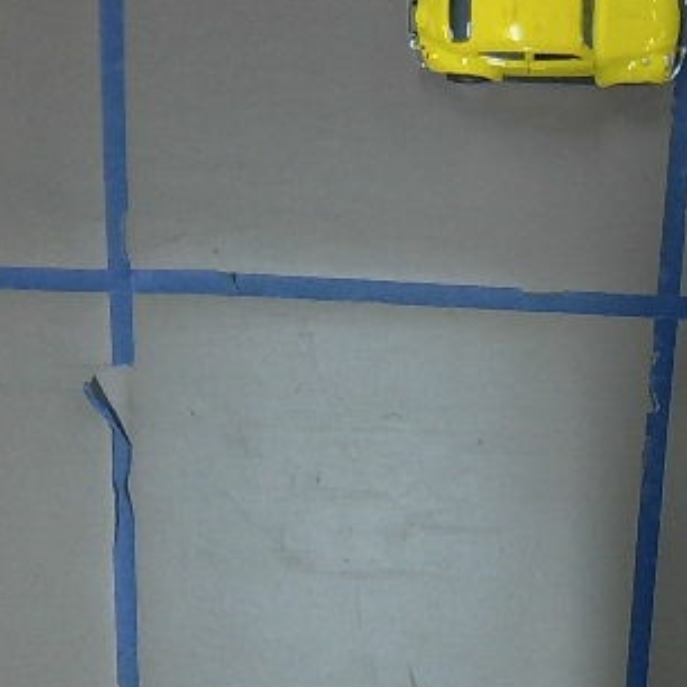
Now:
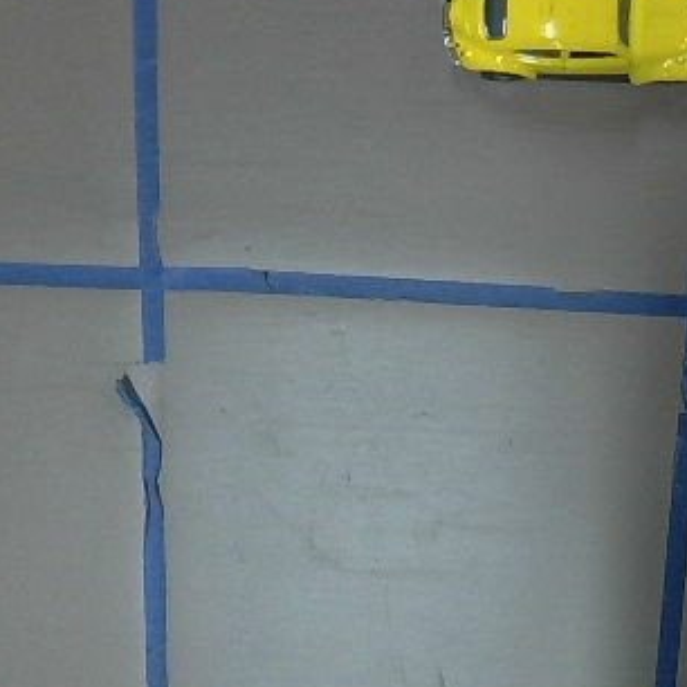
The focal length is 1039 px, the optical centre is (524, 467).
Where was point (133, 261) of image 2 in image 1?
[101, 264]
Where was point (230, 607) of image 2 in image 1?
[201, 609]
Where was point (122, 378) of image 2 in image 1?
[90, 380]
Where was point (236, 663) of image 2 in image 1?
[208, 666]
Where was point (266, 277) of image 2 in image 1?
[234, 279]
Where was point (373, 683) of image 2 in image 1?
[345, 685]
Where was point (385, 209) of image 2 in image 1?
[352, 211]
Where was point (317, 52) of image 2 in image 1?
[283, 55]
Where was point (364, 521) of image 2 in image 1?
[335, 523]
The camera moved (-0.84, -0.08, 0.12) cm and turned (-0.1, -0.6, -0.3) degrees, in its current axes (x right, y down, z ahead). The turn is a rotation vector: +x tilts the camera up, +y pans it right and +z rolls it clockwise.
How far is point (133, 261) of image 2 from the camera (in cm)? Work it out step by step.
Same point in image 1: (101, 264)
Lens distortion: small
Corrected for the turn = (101, 264) rotated by (0.1, 0.6, 0.3) degrees = (115, 261)
Disparity in x = 115 - 133 = -18 px
Pixels from centre = 115 - 524 = -409 px
Depth = (focal length * move right - pixels from centre * move ahead) / disparity = (1039 * (-0.84) - (-409) * 0.12) / (-18) = (-872.76 - (-49.08)) / (-18) = -823.68 / (-18) = 45.8 cm
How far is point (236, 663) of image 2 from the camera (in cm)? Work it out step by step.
Same point in image 1: (208, 666)
Lens distortion: small
Corrected for the turn = (208, 666) rotated by (0.1, 0.6, 0.3) degrees = (219, 662)
Disparity in x = 219 - 236 = -17 px
Pixels from centre = 219 - 524 = -305 px
Depth = (focal length * move right - pixels from centre * move ahead) / disparity = (1039 * (-0.84) - (-305) * 0.12) / (-17) = (-872.76 - (-36.6)) / (-17) = -836.16 / (-17) = 49.2 cm
